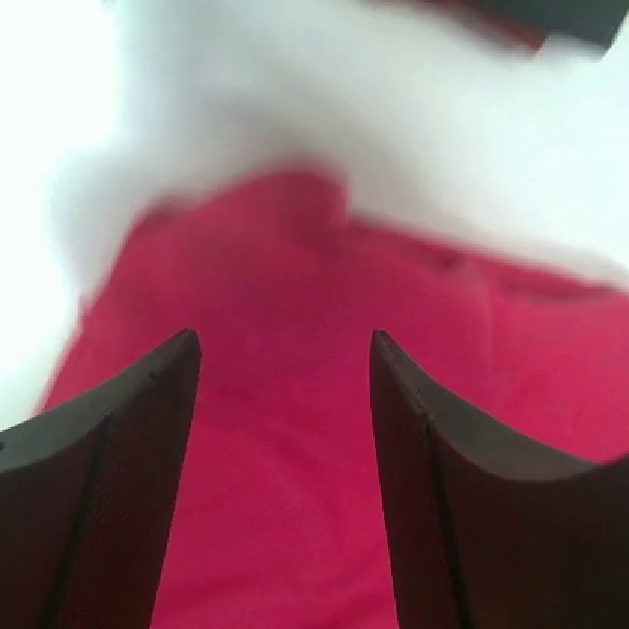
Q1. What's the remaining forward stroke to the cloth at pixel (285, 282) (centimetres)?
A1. 5.9

